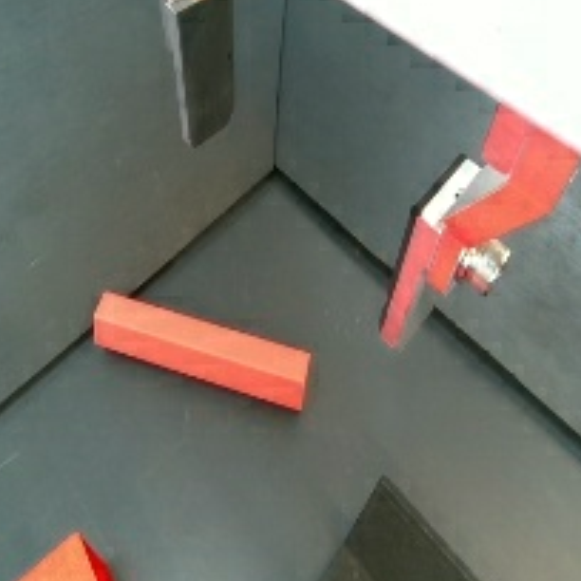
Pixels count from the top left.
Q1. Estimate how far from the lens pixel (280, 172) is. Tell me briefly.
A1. Approximately 417 mm.

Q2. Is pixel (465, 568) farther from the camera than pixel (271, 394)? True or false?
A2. False.

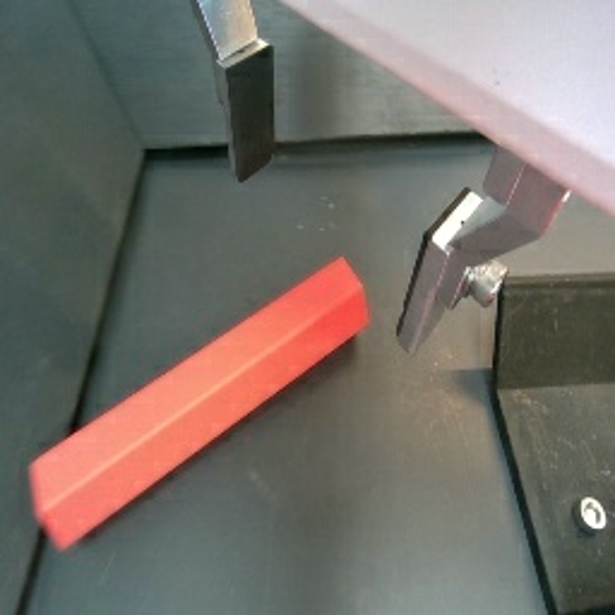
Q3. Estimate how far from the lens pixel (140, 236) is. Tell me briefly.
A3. Approximately 239 mm.

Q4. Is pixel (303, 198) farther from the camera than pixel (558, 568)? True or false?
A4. True.

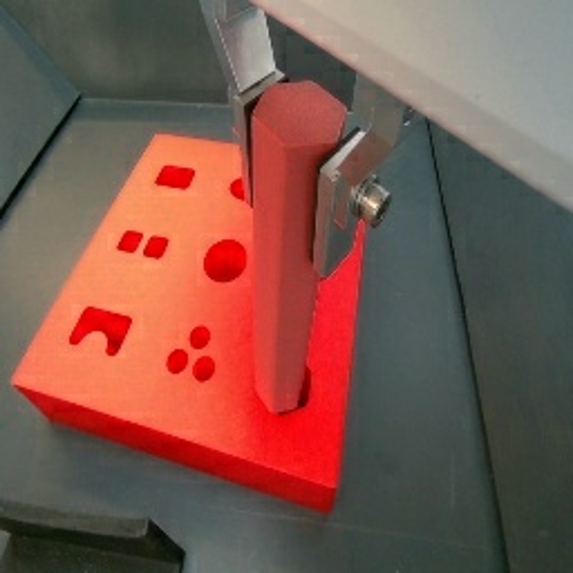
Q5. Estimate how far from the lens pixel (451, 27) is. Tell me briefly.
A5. Approximately 63 mm.

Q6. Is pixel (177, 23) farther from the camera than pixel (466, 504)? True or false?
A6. True.

